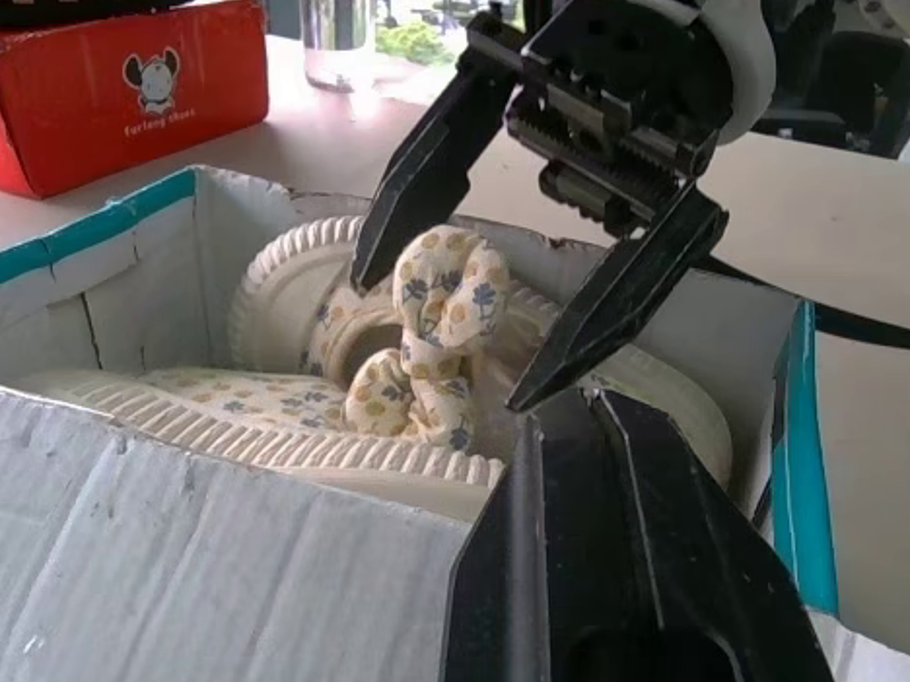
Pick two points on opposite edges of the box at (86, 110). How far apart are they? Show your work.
Physical size ≈ 8.5 cm
Edge pixels: (79, 23), (92, 180)
Size in the image = √((92 - 79)² + (180 - 23)²) = 158 px
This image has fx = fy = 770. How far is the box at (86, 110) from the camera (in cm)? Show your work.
Depth = focal length · physical size / size in the image = 770 · 8.5 / 158 = 41.4 cm
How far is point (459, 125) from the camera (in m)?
0.218
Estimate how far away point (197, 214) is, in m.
0.266
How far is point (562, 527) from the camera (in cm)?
6.5
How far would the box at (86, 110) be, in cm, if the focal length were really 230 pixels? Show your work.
Depth = focal length · physical size / size in the image = 230 · 8.5 / 158 = 12.4 cm
